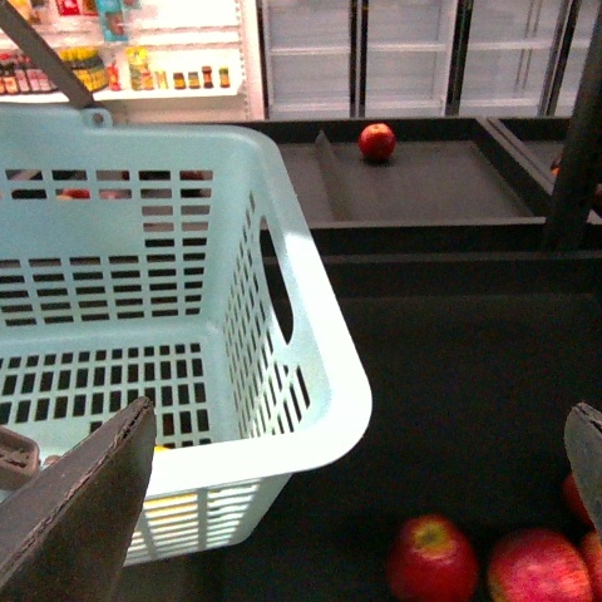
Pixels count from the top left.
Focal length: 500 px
Q: Work out how far left or right the basket at 90,275 is from the claw. Roughly is fine.
A: Left 207 millimeters
Q: How far must the end effector move forward until its tips are level with the basket at 90,275? Roughly is fine.
A: 311 millimeters
